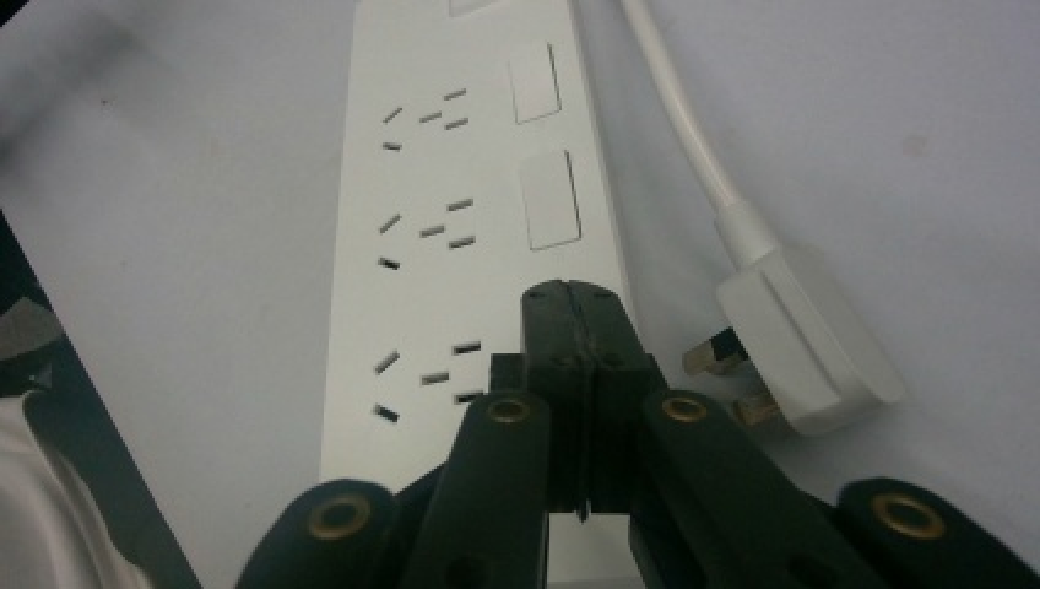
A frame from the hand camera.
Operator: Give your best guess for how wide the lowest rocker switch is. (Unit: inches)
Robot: 0.6 in
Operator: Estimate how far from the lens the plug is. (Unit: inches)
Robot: 3.9 in
